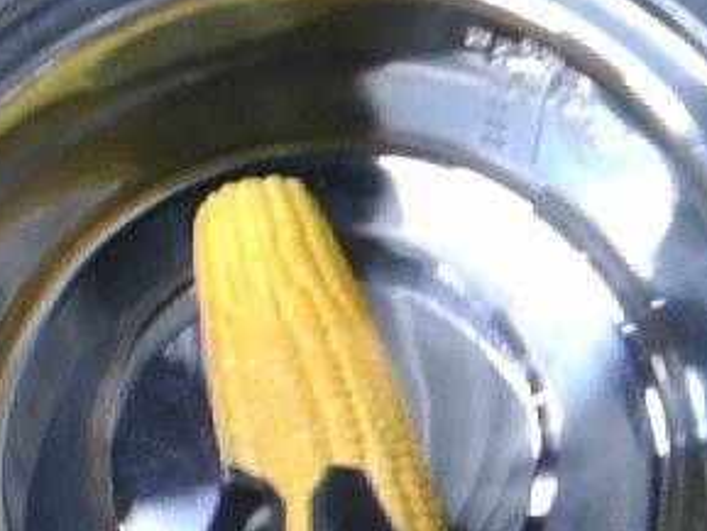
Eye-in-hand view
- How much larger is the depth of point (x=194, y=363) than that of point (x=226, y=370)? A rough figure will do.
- 0.05 m
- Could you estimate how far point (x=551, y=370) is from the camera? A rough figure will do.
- 0.35 m
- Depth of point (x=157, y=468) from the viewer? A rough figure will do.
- 0.35 m
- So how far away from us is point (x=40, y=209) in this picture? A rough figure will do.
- 0.34 m
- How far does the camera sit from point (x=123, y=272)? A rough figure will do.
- 0.37 m
